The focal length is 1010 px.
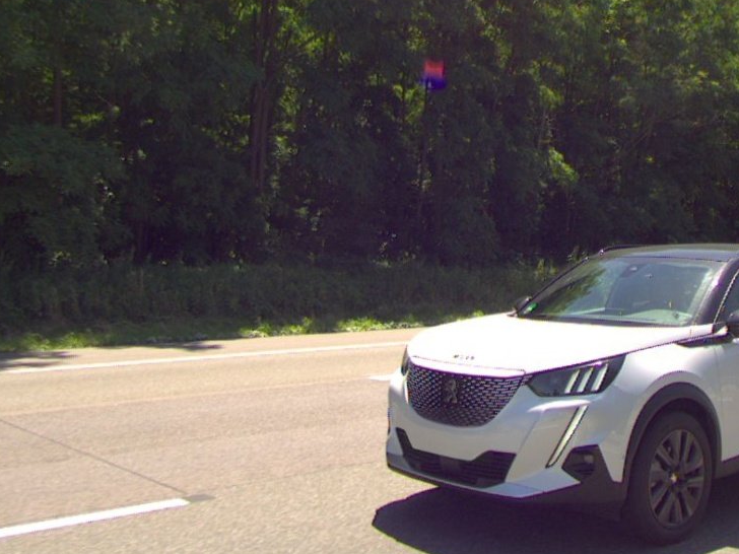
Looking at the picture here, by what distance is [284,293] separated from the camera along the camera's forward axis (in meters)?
21.2

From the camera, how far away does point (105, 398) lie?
10.2 metres

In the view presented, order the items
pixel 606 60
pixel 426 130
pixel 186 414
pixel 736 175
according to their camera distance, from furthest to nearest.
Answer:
pixel 736 175
pixel 606 60
pixel 426 130
pixel 186 414

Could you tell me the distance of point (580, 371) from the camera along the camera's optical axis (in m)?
5.37

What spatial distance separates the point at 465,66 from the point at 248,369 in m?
15.5

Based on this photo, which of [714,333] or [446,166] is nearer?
[714,333]

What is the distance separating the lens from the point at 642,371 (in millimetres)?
5277

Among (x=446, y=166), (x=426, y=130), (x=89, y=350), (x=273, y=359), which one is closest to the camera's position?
(x=273, y=359)

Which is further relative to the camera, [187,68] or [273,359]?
[187,68]

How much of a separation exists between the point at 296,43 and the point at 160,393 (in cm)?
1826

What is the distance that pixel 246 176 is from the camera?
2495 cm

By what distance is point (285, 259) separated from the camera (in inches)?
1032

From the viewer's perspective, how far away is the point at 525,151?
2947 cm

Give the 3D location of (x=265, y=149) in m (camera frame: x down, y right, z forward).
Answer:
(-3.35, -2.81, 27.49)

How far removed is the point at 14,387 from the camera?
36.8ft

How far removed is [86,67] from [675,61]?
2163cm

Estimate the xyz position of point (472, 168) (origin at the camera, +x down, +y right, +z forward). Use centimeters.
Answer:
(-295, 294, 2851)

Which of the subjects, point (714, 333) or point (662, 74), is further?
point (662, 74)

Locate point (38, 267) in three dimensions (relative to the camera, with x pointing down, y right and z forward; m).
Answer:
(-0.18, -6.24, 19.26)

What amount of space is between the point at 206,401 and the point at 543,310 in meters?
4.47

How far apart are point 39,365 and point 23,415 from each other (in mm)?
4142

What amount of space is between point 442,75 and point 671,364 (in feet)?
71.4

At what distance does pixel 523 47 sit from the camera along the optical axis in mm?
27214
